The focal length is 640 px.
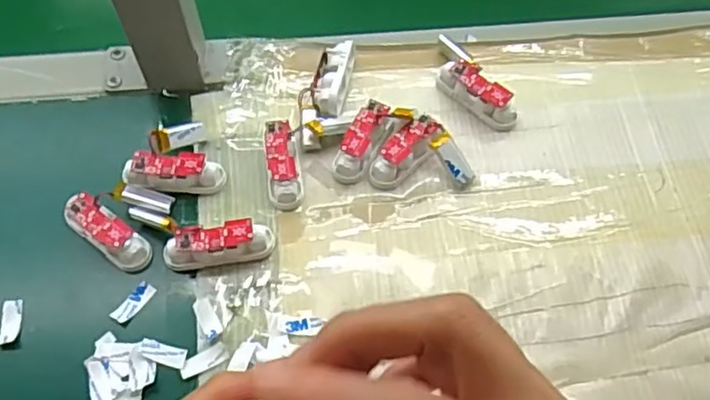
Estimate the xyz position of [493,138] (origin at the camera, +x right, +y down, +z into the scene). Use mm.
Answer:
(92, -41, 430)

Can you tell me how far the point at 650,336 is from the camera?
35.9 centimetres

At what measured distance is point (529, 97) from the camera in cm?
44.4

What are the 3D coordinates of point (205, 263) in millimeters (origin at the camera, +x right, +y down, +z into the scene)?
(-88, 37, 376)

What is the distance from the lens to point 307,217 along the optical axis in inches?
15.57

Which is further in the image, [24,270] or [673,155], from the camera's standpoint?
[673,155]

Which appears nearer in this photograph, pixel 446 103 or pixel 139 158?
pixel 139 158

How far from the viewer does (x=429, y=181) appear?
0.409 m

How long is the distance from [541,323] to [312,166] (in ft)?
0.553

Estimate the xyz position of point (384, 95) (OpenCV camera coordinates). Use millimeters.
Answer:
(20, -72, 442)

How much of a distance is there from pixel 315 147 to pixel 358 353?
24.5cm

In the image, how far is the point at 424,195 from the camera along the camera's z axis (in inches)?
15.92

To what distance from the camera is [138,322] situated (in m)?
0.361

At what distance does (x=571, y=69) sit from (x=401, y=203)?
165mm

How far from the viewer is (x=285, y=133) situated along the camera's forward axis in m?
0.403

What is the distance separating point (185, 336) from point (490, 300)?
0.569 feet

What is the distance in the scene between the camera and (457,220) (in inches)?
15.59

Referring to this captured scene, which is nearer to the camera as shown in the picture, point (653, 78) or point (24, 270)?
point (24, 270)

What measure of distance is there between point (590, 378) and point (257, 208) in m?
0.215

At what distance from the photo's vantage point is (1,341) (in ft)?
1.154

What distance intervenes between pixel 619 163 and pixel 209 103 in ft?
0.902
